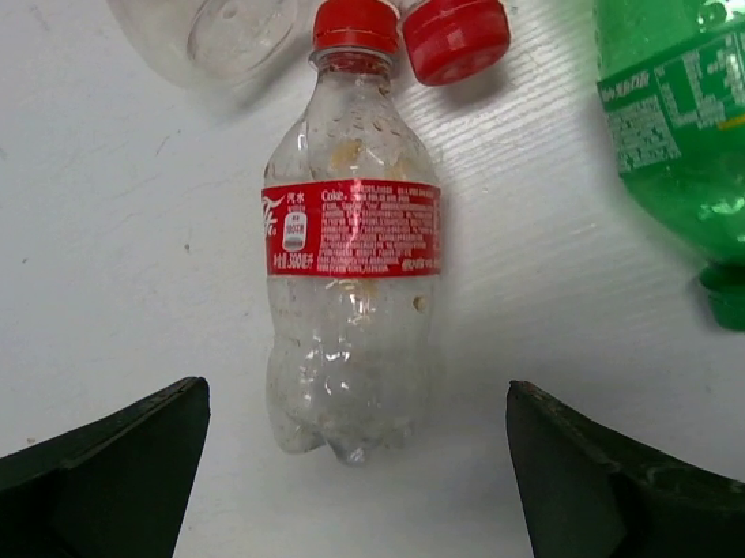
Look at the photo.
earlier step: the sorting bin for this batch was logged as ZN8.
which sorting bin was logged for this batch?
the sorting bin logged for this batch was ZN8.

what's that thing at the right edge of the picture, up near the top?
it's a green plastic bottle with a green label, partly cut off by the edge of the photo.

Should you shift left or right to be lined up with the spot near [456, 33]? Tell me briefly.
Going by the photo, right.

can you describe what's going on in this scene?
a few plastic bottles are lying on a white surface, seen from above. a clear one with a red label and red cap is in the middle, with a green one to the right and part of another clear one at the top left. two dark gripper jaws reach in from the bottom corners.

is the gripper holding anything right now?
no, the jaws are open and not holding anything.

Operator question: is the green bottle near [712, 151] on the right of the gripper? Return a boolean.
True

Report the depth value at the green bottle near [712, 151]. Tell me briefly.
Somewhere near 147mm.

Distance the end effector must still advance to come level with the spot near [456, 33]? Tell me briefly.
Estimated 87mm.

